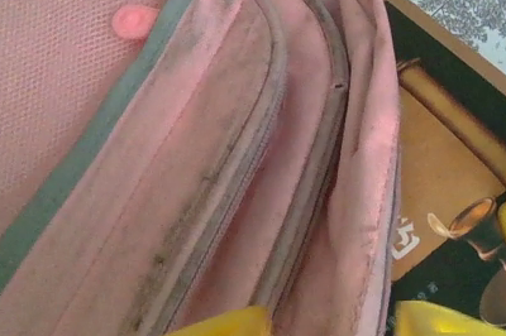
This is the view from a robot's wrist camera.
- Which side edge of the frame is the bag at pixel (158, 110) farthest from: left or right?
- Right.
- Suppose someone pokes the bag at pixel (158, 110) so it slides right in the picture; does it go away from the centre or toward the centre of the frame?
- Toward the centre.
